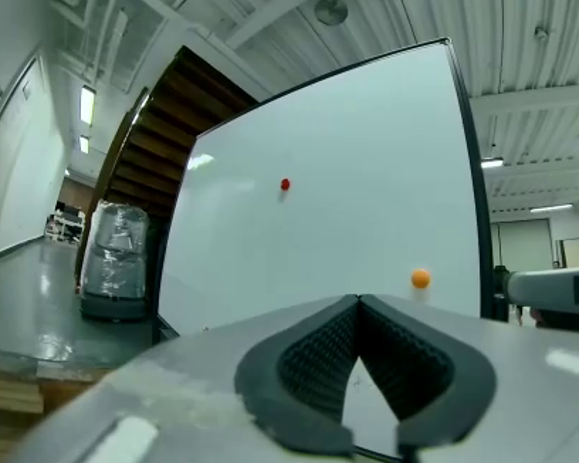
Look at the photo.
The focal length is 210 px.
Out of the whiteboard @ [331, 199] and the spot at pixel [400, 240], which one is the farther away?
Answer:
whiteboard @ [331, 199]
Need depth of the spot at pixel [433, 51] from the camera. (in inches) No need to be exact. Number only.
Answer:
12
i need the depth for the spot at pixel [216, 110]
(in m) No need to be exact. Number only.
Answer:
2.02
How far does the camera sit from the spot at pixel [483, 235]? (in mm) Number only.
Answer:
248
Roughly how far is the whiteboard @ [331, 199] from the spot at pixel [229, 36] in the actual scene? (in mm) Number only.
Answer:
1748
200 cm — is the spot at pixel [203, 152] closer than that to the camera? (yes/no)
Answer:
Yes
